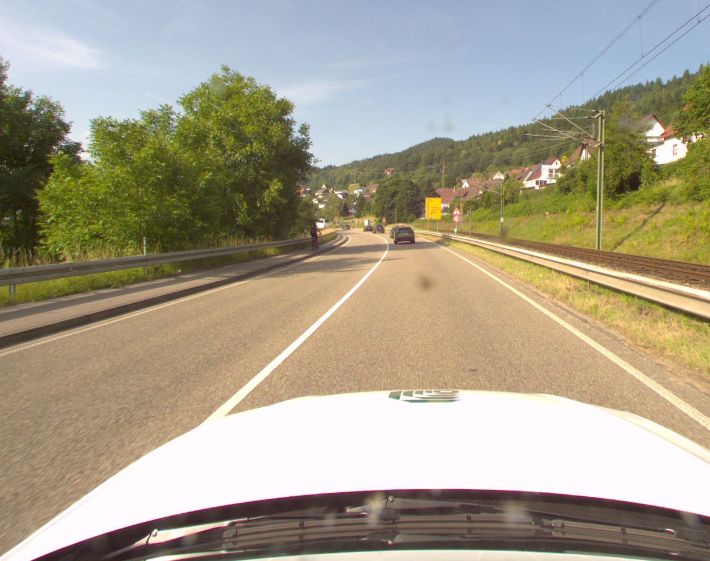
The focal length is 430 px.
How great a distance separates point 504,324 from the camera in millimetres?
6231

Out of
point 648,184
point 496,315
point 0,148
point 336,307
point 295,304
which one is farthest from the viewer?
point 648,184

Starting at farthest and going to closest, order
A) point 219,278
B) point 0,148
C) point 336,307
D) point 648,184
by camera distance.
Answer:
point 648,184 > point 0,148 > point 219,278 > point 336,307

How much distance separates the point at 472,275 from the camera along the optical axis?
1201 cm

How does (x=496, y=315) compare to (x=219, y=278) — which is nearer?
(x=496, y=315)

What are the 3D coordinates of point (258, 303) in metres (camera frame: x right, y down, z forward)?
(-1.83, 0.41, 9.04)

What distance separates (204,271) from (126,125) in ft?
17.7

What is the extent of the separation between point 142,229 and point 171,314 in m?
7.96

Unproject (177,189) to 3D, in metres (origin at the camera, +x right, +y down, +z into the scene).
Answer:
(-5.76, -3.04, 15.10)

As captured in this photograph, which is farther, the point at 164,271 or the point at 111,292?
the point at 164,271

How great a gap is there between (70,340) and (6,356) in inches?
28.3

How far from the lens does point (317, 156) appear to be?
29.8 meters

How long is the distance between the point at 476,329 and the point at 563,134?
2088 cm

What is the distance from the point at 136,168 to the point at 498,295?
39.5 feet

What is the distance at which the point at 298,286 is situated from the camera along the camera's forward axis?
1138 centimetres

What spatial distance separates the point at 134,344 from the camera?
20.7 ft

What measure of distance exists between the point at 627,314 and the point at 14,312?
970 centimetres

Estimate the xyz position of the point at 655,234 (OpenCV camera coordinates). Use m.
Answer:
(15.76, -2.28, 20.51)

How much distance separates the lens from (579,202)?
39.8 m

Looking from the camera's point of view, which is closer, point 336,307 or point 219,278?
point 336,307

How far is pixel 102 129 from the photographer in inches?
554

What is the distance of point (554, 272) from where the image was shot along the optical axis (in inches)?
373

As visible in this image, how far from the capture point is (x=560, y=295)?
785cm
